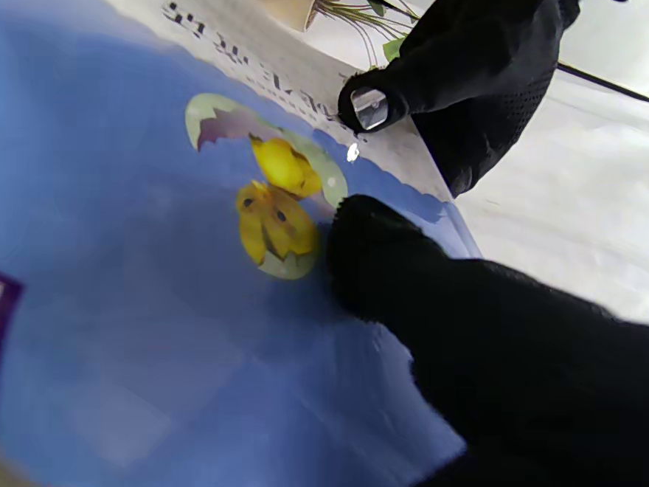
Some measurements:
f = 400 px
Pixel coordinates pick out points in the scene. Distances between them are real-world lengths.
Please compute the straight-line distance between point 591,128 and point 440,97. I'd say 0.934 meters.
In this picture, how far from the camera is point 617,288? Maybe 0.679 meters.
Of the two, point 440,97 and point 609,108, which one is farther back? Looks like point 609,108.
